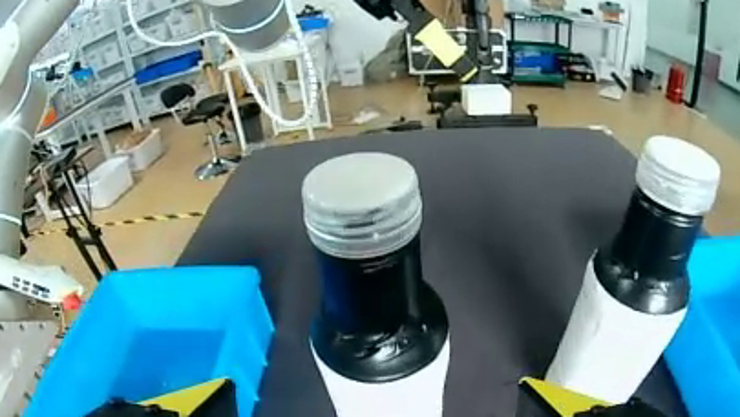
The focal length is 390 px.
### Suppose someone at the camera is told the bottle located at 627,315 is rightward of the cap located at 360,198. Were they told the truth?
yes

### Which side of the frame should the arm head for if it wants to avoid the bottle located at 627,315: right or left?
left

